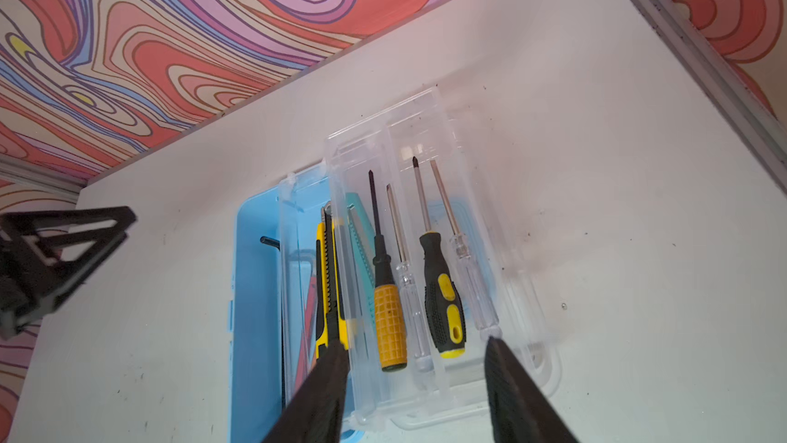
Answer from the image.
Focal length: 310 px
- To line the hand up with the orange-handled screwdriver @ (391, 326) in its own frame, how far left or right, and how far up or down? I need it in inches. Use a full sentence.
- The alignment correction needed for the orange-handled screwdriver @ (391, 326) in the gripper's own frame is 0.5 inches left and 4.4 inches down.
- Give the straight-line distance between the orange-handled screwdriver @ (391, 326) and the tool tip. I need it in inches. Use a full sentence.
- Measured at the fingertips, my distance to the orange-handled screwdriver @ (391, 326) is 5.9 inches.
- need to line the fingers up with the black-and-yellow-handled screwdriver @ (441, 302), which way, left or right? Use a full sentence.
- To grasp the black-and-yellow-handled screwdriver @ (441, 302), the jaws have to slide right.
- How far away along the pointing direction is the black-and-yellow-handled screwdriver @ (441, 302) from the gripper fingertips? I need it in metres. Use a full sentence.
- The approach-axis offset between the TCP and the black-and-yellow-handled screwdriver @ (441, 302) is 0.096 metres.
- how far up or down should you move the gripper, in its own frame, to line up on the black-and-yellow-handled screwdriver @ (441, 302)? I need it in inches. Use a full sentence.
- The gripper's vertical error to the black-and-yellow-handled screwdriver @ (441, 302), expressed in its own frame, is 3.2 inches down.
